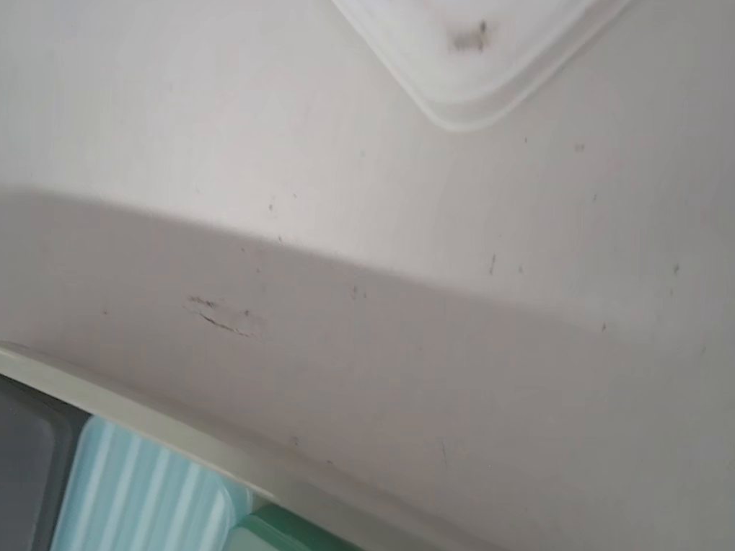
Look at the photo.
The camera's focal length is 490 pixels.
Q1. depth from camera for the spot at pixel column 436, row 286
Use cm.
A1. Around 16.9 cm.

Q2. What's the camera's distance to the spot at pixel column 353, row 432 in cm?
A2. Around 17.0 cm.

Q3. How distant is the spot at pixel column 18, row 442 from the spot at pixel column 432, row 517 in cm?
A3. Around 16.1 cm.

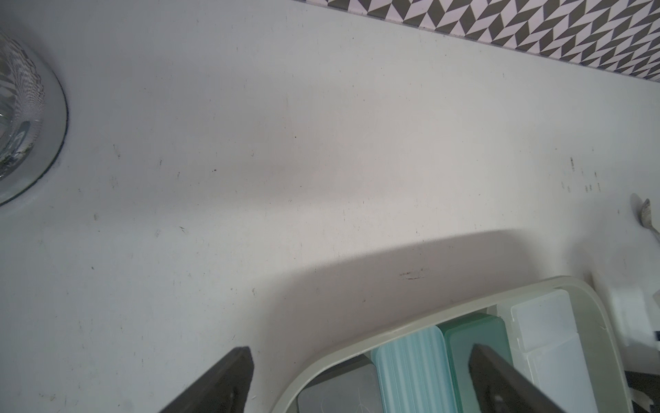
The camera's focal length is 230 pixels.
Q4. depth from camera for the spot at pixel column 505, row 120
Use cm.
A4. Around 33.8 cm.

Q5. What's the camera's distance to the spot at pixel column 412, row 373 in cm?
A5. Around 21.3 cm.

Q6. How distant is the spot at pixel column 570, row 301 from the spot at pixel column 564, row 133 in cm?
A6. Around 26.5 cm.

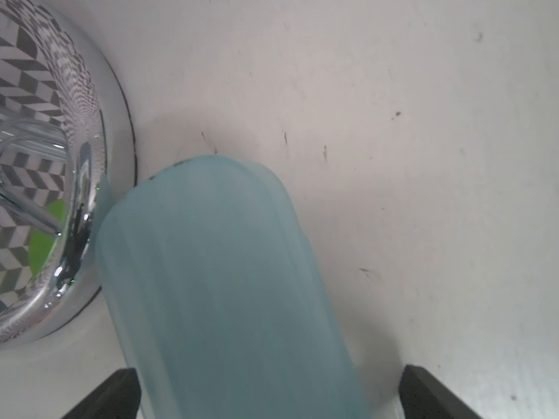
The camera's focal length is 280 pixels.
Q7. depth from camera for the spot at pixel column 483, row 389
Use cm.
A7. Around 10.3 cm.

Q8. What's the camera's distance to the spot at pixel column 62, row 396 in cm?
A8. Around 11.3 cm.

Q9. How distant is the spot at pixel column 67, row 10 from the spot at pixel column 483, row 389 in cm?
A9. Around 21.8 cm.

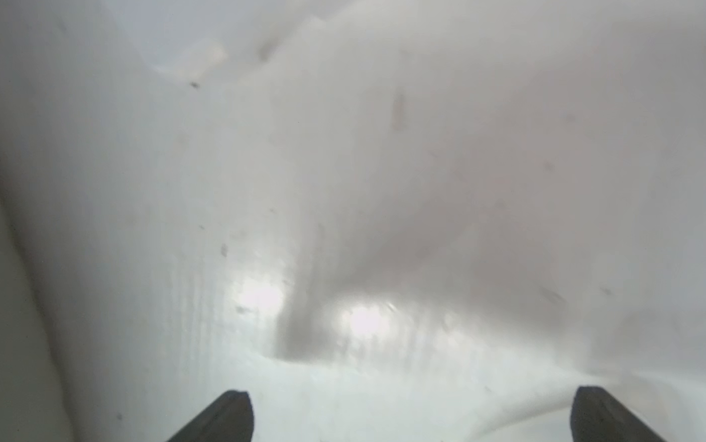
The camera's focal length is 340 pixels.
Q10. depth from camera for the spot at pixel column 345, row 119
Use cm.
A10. Around 8.9 cm.

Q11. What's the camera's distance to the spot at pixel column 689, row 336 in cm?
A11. Around 9.7 cm.

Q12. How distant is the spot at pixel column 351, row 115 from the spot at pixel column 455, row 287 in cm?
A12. Around 5.6 cm.

